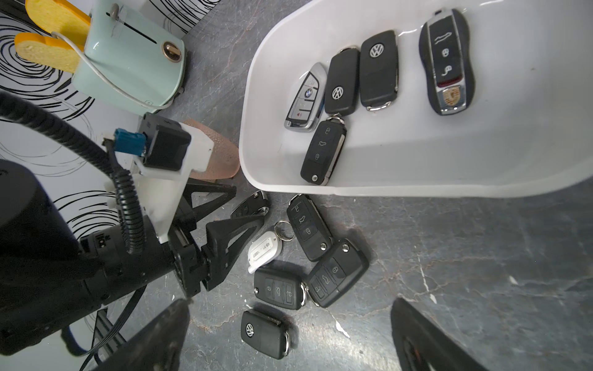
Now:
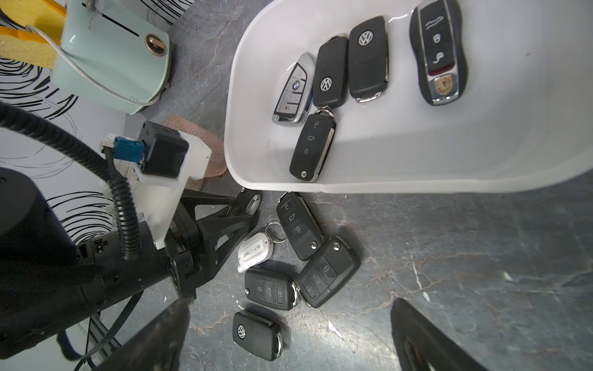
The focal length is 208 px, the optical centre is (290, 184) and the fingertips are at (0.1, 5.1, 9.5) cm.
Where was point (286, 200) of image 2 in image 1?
[296, 202]
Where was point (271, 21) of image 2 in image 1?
[287, 32]
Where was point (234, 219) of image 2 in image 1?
[243, 219]
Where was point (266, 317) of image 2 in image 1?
[274, 316]
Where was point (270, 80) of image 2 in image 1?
[283, 87]
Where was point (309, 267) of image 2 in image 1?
[319, 268]
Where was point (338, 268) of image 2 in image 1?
[347, 269]
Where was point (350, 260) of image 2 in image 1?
[359, 261]
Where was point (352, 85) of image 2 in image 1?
[362, 94]
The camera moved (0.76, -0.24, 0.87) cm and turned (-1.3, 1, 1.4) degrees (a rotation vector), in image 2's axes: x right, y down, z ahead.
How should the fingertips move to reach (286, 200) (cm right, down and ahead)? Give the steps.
Match in image 1: (296, 202)
Lens distortion: small
With the camera's turn undone = (296, 202) rotated by (1.3, -1, -1.4) degrees = (293, 197)
Disparity in x = 293 - 286 = 7 px, too small to triangulate
Depth ≈ 22.2 cm
Right of the camera ≈ -0.5 cm
Down from the camera ≈ 1.5 cm
Offset = (right, down, depth) - fingertips = (-0.5, 1.5, 22.2) - (0.1, 5.1, 9.5) = (-0.6, -3.6, 12.7) cm
Would the fingertips close on that exact spot? no
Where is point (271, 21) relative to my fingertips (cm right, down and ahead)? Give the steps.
Match in image 1: (287, 32)
Lens distortion: small
With the camera's turn undone = (287, 32) rotated by (1.3, -1, -1.4) degrees = (279, 25)
Disparity in x = 279 - 271 = 8 px, too small to triangulate
Depth ≈ 21.0 cm
Right of the camera ≈ -1.9 cm
Down from the camera ≈ -15.4 cm
Offset = (right, down, depth) - fingertips = (-1.9, -15.4, 21.0) - (0.1, 5.1, 9.5) = (-2.0, -20.5, 11.5) cm
Would the fingertips close on that exact spot? no
